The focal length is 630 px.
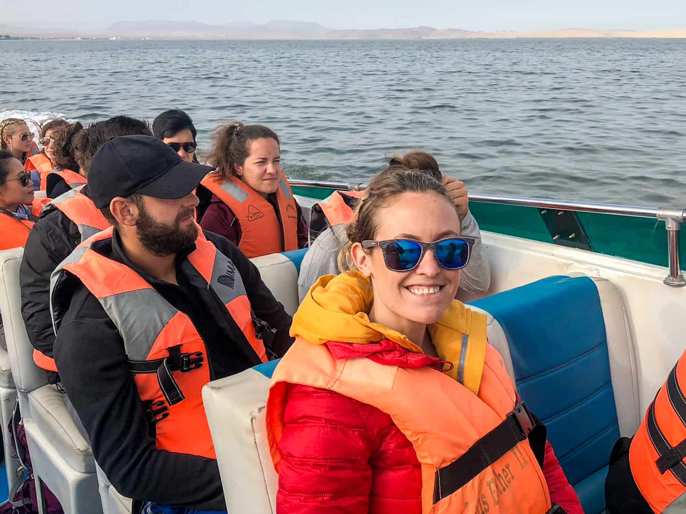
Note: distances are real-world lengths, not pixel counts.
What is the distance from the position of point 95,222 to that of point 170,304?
76 cm

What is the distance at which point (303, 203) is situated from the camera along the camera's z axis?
3557 mm

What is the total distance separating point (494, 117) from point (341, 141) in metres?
2.98

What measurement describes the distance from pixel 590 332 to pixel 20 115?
40.8 ft

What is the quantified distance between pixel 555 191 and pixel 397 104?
846 cm

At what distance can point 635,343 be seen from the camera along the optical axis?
75.3 inches

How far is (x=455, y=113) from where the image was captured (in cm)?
1203

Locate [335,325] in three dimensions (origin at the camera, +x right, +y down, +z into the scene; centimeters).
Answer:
(-1, 12, 107)

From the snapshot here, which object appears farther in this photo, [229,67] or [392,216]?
[229,67]

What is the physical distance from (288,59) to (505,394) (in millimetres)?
38001

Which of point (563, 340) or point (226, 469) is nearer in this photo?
point (226, 469)

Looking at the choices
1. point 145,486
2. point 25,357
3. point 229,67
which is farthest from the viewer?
point 229,67

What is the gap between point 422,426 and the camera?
104 cm

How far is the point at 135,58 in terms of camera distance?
43.1 metres

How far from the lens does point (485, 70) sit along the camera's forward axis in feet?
72.6

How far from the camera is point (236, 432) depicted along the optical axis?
113cm

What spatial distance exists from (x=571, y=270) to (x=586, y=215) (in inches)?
12.0

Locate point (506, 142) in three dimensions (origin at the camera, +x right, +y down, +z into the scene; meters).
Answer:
(2.15, -1.50, 8.29)

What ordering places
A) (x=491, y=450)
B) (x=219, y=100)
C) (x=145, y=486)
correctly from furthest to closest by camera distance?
1. (x=219, y=100)
2. (x=145, y=486)
3. (x=491, y=450)

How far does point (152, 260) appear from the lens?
1.66 metres

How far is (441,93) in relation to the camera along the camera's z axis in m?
15.3

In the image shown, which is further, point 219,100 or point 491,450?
point 219,100

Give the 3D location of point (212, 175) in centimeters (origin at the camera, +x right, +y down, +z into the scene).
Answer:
(-60, -37, 291)
